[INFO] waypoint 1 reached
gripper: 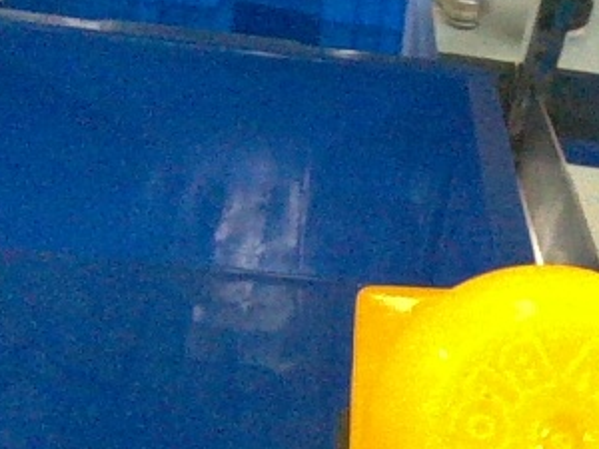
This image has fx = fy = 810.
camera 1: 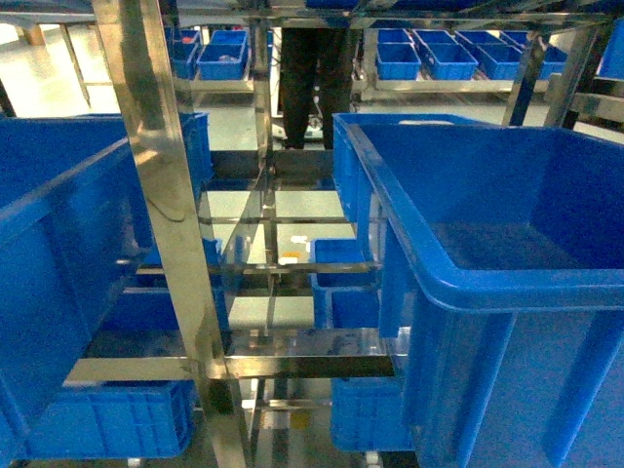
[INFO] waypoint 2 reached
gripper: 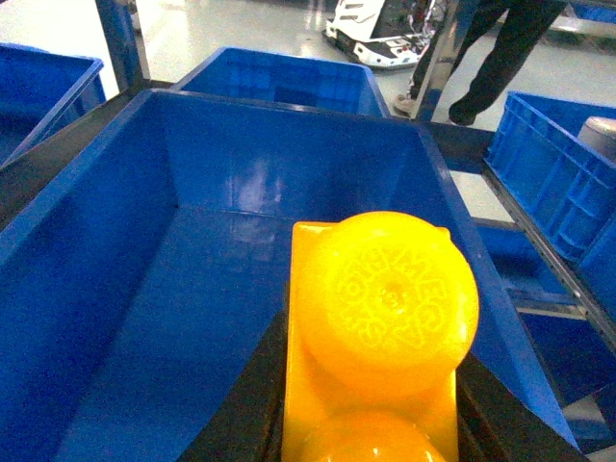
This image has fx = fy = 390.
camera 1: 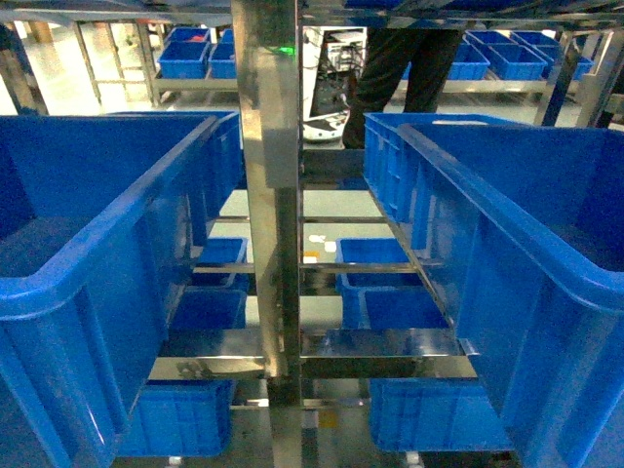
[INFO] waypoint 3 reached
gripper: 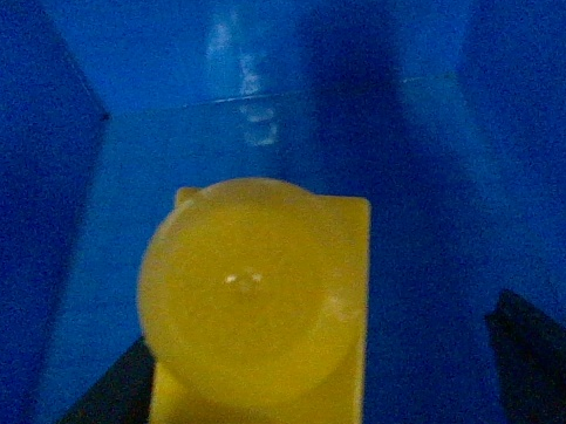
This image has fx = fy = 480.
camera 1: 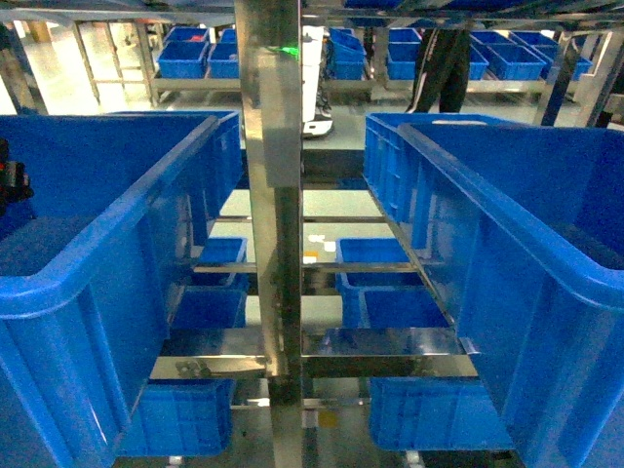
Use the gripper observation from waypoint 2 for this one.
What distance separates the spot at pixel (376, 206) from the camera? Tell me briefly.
Roughly 22.3 in from the viewpoint.

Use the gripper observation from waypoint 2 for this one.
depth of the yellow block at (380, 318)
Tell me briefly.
2.5 in or so.

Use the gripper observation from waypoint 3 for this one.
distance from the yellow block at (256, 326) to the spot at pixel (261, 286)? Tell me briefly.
About 0.2 in, straight-line.

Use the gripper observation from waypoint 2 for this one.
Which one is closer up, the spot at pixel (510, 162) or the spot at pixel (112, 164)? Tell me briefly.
The closer one is the spot at pixel (112, 164).

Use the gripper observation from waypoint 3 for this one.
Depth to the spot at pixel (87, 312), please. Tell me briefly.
Depth: 12.0 in.

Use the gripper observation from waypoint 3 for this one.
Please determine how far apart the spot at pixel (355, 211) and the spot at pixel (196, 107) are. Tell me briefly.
Approximately 13.5 in.

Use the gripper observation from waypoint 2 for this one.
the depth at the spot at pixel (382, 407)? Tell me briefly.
Somewhere near 2.8 in.

